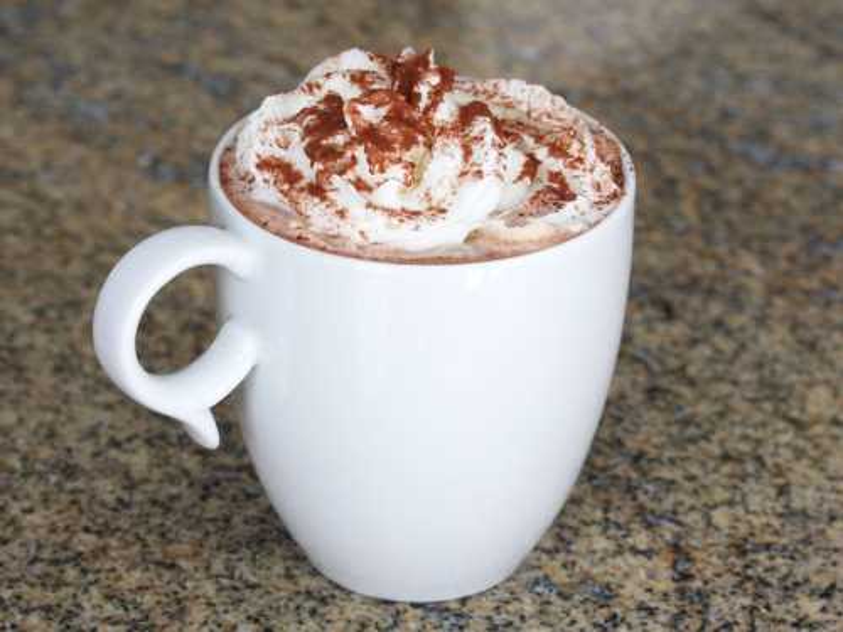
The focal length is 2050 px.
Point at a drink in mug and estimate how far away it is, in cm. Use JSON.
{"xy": [403, 312], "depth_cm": 40.5}
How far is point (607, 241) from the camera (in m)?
0.420
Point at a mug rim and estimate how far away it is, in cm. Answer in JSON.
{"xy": [366, 262], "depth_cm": 40.2}
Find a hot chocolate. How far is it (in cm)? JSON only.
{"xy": [420, 164], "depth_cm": 41.9}
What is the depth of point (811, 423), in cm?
51.8
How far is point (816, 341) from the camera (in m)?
0.554
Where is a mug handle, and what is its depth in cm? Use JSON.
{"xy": [135, 299], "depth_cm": 40.9}
